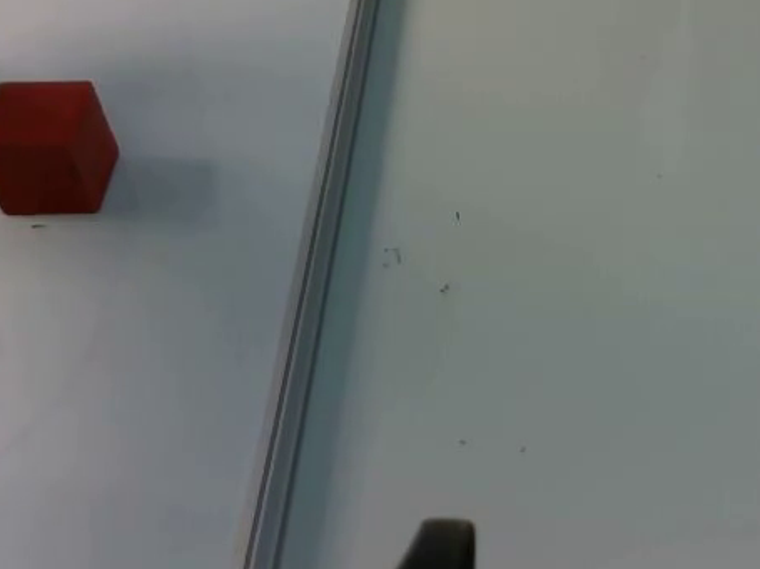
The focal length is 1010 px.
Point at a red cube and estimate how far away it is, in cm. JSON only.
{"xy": [50, 151], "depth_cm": 51.4}
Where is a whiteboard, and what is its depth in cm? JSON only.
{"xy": [136, 321], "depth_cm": 50.3}
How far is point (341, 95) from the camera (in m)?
0.615
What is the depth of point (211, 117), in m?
0.606
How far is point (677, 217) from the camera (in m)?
0.552
